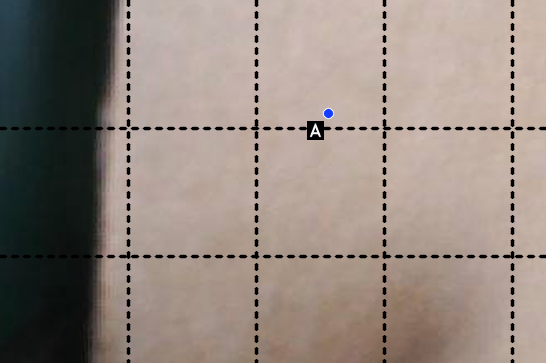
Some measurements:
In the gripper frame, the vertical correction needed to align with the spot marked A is 3cm up.
